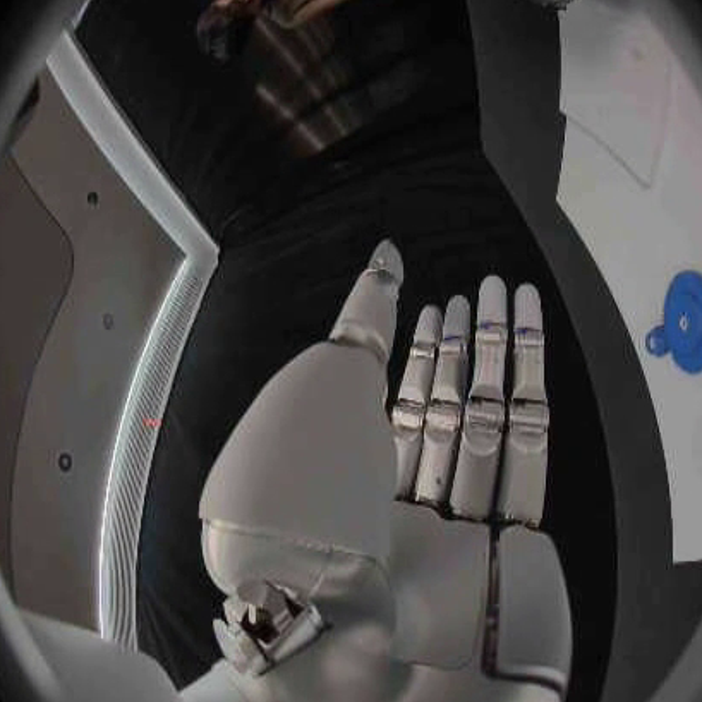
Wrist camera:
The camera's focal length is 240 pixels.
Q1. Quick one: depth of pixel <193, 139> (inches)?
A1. Somewhere near 40in.

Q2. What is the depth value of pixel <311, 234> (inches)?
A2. Maybe 44in.

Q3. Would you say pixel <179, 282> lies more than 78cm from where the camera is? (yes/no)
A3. yes

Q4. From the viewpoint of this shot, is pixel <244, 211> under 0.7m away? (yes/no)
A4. no

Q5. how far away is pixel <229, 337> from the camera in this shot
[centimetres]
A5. I'd say 112cm.

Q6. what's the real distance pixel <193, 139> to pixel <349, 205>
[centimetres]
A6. Roughly 106cm in a straight line.

